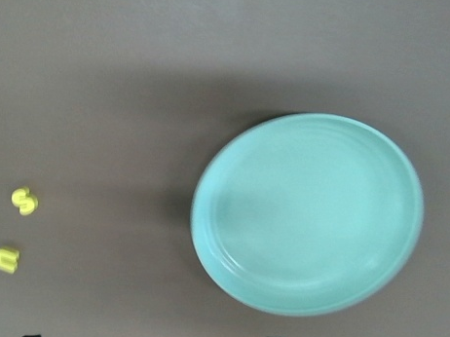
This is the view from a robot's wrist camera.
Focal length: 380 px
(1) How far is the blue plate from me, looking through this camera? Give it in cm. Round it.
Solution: 35 cm
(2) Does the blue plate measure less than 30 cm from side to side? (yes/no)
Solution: Yes
